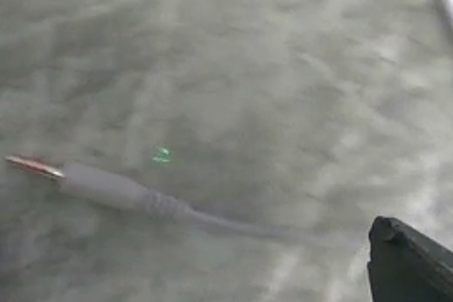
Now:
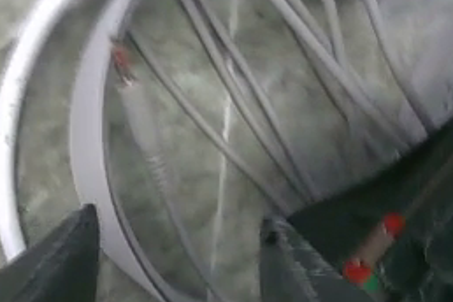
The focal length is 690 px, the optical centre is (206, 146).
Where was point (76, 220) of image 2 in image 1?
on the gripper
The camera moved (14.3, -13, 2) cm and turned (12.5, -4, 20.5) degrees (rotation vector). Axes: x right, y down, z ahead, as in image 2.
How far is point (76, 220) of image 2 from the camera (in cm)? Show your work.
Match in image 1: it moves with the camera, so can't triangulate
Estimated depth ≈ 13.9 cm
